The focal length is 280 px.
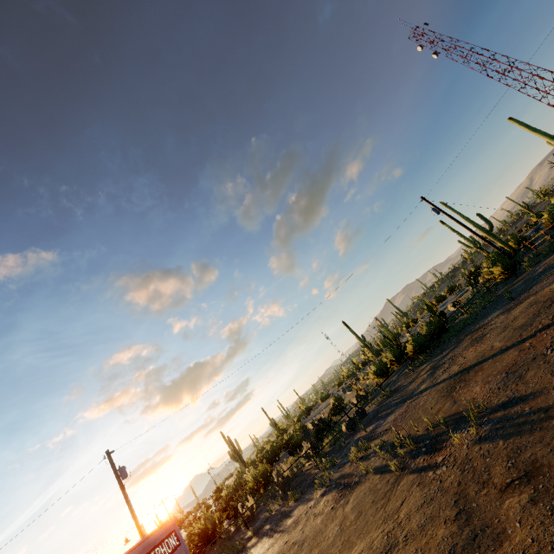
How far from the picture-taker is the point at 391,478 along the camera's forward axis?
23.6 feet

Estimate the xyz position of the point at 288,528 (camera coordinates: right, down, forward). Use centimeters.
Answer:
(42, 903, 995)

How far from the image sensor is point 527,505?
3.58m

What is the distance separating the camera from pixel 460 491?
477 cm

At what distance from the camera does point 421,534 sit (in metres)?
4.58

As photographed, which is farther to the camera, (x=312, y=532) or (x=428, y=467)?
(x=312, y=532)

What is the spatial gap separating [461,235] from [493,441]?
4226 centimetres

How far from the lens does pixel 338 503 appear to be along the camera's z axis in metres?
8.52

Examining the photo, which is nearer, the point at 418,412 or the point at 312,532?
the point at 312,532

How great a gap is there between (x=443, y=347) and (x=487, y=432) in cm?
1235

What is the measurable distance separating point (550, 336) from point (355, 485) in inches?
276

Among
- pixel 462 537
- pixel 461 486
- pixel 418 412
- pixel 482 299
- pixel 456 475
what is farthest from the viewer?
pixel 482 299

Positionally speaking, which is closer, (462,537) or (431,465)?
(462,537)

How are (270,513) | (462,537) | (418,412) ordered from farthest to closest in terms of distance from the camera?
(270,513)
(418,412)
(462,537)

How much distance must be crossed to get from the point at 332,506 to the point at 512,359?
22.4 feet

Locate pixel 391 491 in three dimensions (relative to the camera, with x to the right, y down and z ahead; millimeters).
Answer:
(2748, 5133, 6637)

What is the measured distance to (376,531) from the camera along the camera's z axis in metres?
5.68

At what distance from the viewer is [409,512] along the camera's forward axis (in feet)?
17.6

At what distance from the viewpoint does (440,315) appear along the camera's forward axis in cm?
2411

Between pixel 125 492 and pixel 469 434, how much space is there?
63.9 feet

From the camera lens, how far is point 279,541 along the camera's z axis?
9.55 meters

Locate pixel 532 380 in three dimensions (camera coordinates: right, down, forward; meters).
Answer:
(5.50, 2.22, 5.95)

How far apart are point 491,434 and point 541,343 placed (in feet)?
11.5
